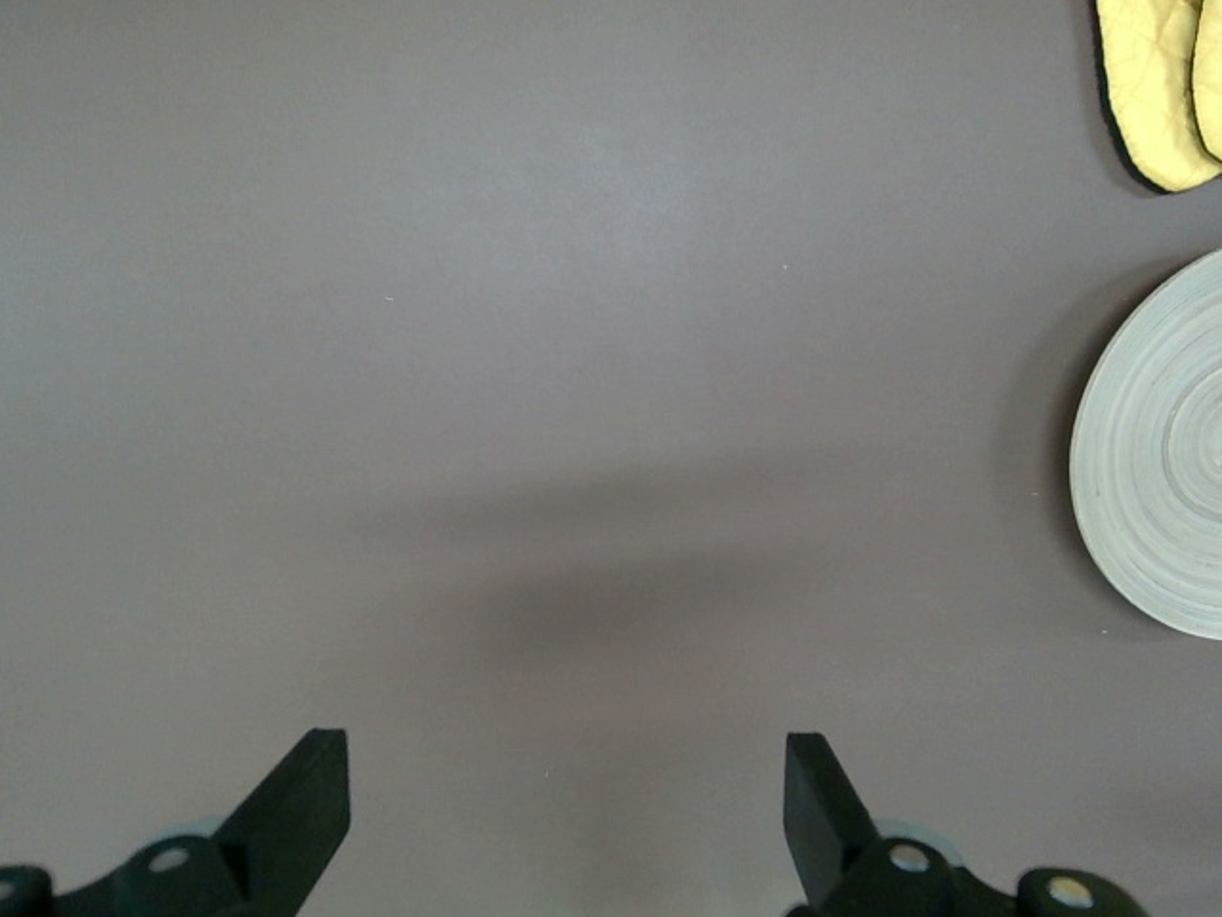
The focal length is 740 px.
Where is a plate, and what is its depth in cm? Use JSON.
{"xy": [1163, 459], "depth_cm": 53.2}
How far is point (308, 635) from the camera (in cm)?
56.6
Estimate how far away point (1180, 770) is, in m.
0.603
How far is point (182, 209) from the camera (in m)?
0.508
